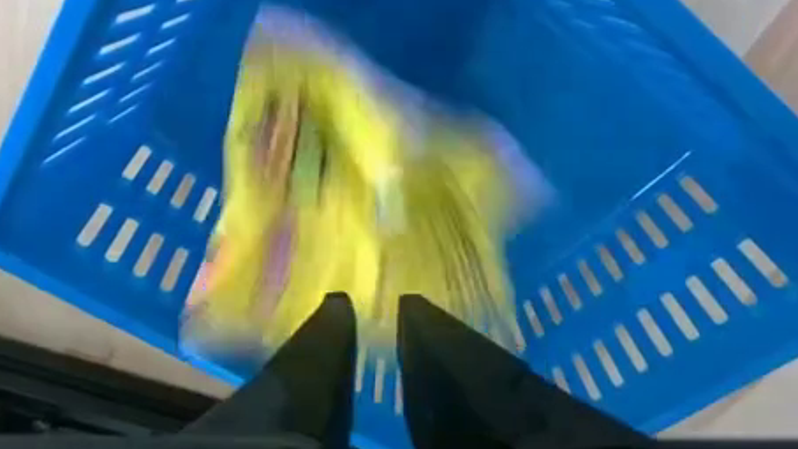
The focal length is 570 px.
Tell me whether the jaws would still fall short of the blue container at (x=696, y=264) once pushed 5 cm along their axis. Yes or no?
No
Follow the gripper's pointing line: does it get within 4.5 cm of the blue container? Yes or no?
No
